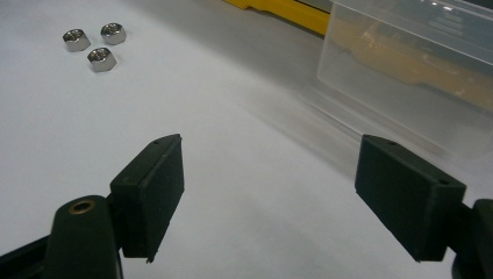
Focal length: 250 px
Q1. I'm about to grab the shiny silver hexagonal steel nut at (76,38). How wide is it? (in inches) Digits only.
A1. 0.8

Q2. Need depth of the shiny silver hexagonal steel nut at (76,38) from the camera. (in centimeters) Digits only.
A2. 26.3

